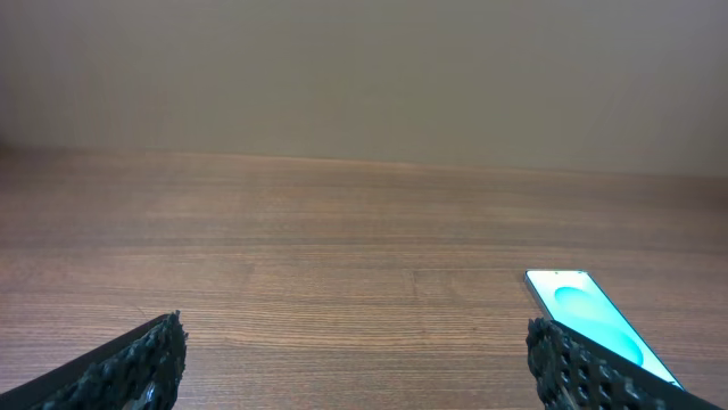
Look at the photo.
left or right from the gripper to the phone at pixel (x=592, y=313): right
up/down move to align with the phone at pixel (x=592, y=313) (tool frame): down: 167 millimetres
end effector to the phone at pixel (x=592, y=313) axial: 191 millimetres
